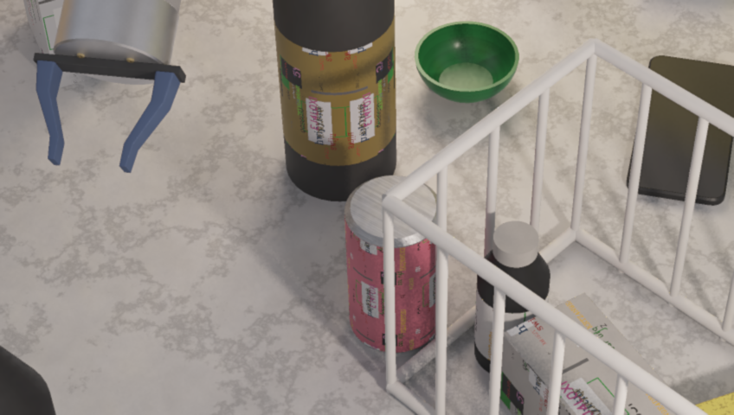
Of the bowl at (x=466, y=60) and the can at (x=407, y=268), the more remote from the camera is the bowl.
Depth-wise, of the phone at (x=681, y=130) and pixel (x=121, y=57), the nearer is pixel (x=121, y=57).
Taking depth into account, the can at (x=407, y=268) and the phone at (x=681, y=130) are 0.321 m apart.
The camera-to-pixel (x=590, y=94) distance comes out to 1.163 m.
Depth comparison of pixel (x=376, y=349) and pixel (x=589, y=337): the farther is pixel (x=376, y=349).
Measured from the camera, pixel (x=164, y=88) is 1.090 m away.
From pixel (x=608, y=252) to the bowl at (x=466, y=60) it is 0.240 m.
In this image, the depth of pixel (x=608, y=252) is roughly 1.251 m.
